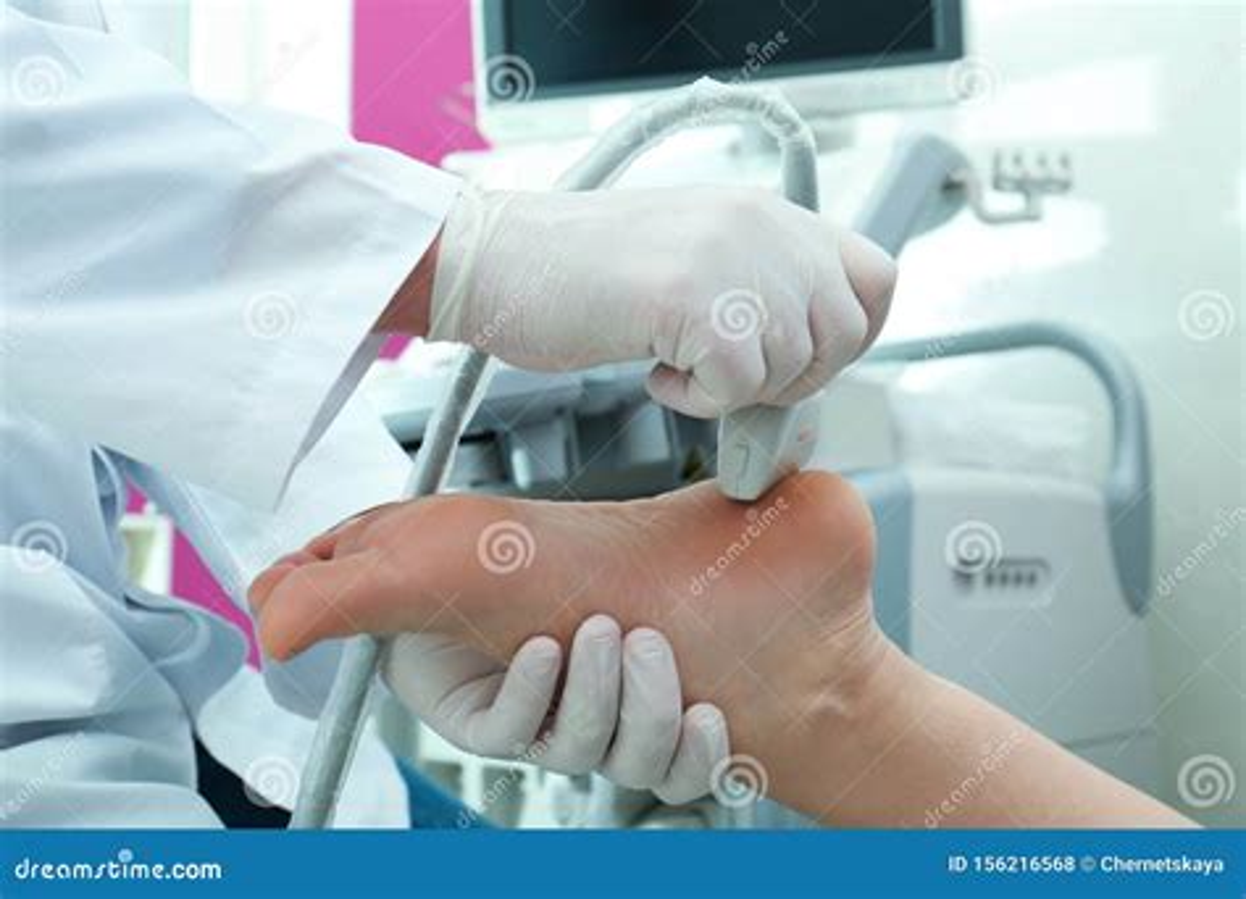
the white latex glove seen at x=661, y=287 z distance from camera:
84 centimeters
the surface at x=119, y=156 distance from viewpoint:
85 centimeters
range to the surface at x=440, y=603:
89 centimeters
